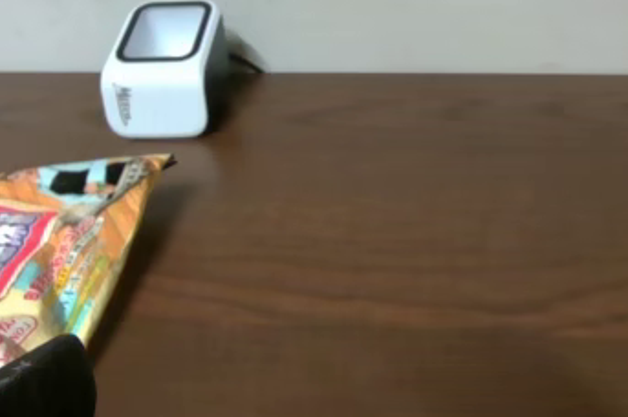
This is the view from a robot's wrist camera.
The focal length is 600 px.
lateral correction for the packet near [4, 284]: left
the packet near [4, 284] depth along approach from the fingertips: 6.9in
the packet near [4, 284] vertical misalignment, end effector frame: down by 4.3in
